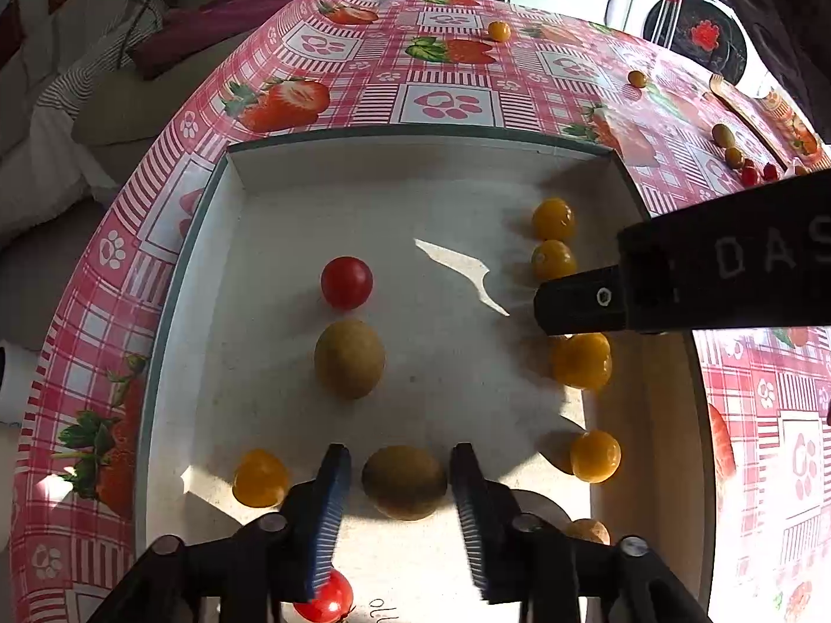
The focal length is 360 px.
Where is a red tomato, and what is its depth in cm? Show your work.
Pixel: (345, 283)
Edges: (321, 284), (373, 284)
Span in the image = 373 - 321 = 52 px
Real span ~ 2.1 cm
Distance = focal length * real span / span in the image = 360 * 2.1 / 52 = 14.5 cm
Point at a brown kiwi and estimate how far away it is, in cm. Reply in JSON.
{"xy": [404, 481], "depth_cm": 10.5}
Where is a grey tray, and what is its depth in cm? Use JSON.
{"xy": [185, 265], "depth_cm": 13.1}
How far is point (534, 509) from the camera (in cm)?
12.1
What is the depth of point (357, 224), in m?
0.17
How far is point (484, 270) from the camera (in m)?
0.16
